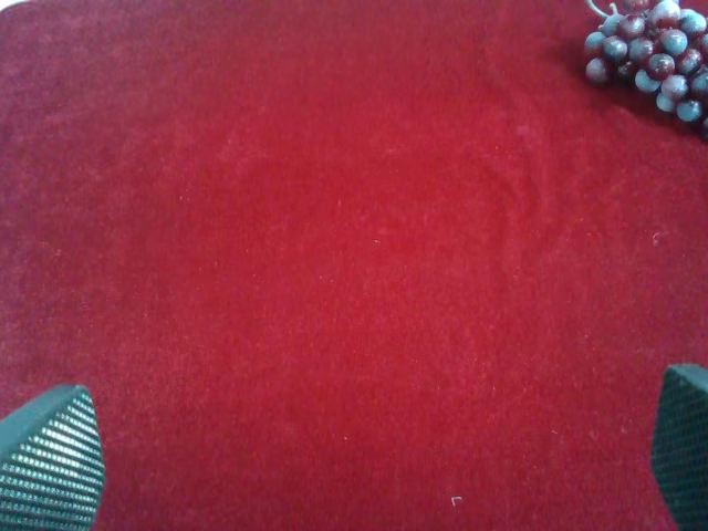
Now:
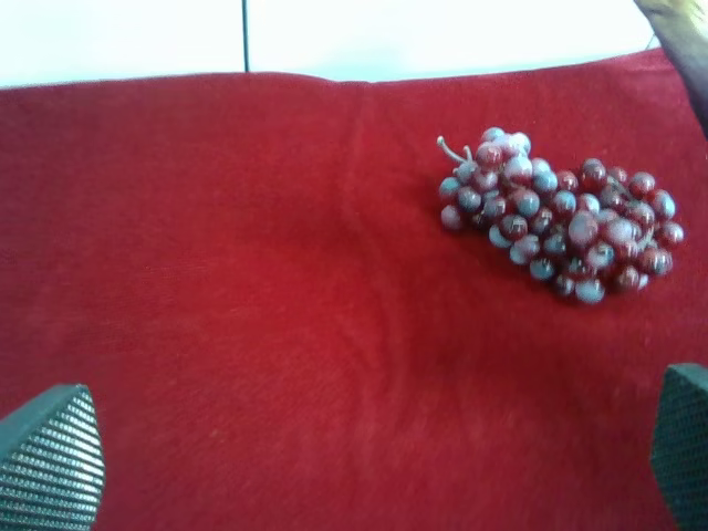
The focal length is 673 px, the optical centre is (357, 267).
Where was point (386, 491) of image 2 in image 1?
[532, 292]
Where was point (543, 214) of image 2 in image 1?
[691, 54]
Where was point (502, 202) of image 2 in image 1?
[649, 44]
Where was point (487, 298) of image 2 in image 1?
[632, 140]
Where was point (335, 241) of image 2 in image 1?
[481, 95]
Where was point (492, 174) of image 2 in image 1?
[639, 20]
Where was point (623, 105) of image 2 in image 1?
out of view
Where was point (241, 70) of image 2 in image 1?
out of view
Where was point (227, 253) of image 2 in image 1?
[382, 106]
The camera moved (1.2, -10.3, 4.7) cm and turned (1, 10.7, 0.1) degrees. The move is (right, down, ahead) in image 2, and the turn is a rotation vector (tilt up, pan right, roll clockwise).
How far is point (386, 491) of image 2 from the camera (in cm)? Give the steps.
Match in image 1: (532, 292)
Lens distortion: small
Corrected for the turn = (532, 292) rotated by (-1, -10.7, -0.1) degrees = (403, 303)
Parallax in y = 303 − 491 = -188 px
Pixels from centre = 303 − 267 = 36 px
Depth = (focal length × move down − pixels from centre × move ahead) / parallax = (673 × (-10.3) − 36 × 4.7) / (-188) = (-6931.9 − 169.2) / (-188) = -7101.1 / (-188) = 37.8 cm
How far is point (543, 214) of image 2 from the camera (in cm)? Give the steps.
Match in image 1: (691, 54)
Lens distortion: small
Corrected for the turn = (691, 54) rotated by (-1, -10.7, -0.1) degrees = (545, 81)
Parallax in y = 81 − 214 = -133 px
Pixels from centre = 81 − 267 = -186 px
Depth = (focal length × move down − pixels from centre × move ahead) / parallax = (673 × (-10.3) − (-186) × 4.7) / (-133) = (-6931.9 − (-874.2)) / (-133) = -6057.7 / (-133) = 45.5 cm
